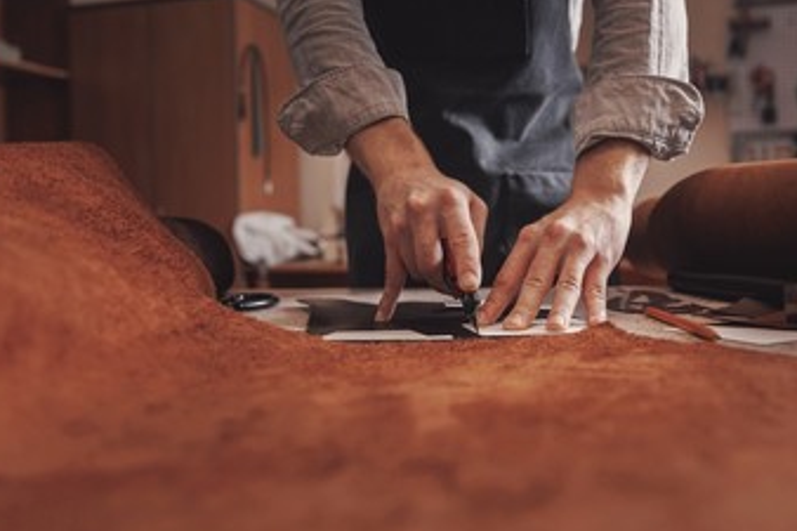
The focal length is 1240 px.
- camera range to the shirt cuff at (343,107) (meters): 1.4
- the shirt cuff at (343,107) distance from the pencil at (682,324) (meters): 0.5
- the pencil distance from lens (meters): 1.1
